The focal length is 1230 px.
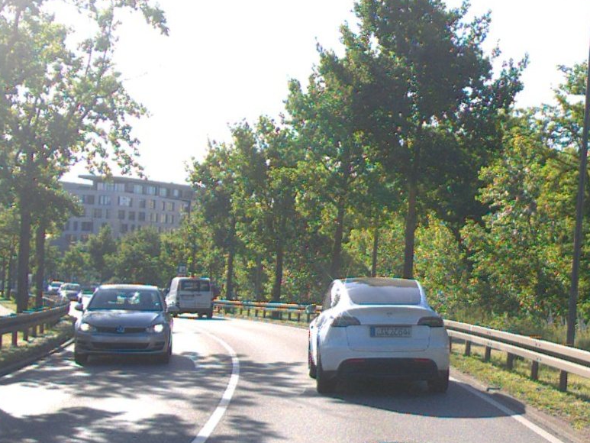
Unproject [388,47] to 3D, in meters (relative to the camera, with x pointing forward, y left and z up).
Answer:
(34.77, -2.60, 4.64)

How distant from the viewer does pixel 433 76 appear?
33.6 m

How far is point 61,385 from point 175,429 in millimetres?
6289

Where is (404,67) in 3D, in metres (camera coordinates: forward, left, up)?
(33.78, -2.97, 4.01)

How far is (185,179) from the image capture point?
236 feet

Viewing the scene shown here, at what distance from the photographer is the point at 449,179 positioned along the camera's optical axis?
114ft

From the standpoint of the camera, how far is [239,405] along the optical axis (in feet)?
52.4

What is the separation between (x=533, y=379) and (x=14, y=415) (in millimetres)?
8000

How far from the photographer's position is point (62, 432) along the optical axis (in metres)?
13.2

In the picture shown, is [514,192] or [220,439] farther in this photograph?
[514,192]

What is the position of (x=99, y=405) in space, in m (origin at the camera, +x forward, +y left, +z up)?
(16.04, 2.45, -2.23)

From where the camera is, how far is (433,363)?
1665cm

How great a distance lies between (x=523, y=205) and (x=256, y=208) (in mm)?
14858

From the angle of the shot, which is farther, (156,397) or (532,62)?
(532,62)

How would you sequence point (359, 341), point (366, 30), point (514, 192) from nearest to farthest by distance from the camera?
point (359, 341)
point (366, 30)
point (514, 192)

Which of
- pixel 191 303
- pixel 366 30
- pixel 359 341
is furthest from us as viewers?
pixel 191 303

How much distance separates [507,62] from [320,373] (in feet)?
57.9

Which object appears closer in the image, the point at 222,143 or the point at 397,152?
the point at 397,152

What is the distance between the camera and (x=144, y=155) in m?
35.9

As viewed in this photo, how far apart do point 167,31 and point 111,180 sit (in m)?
16.0

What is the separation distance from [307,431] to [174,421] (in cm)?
186

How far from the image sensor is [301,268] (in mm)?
78379

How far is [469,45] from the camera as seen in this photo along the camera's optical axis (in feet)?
117
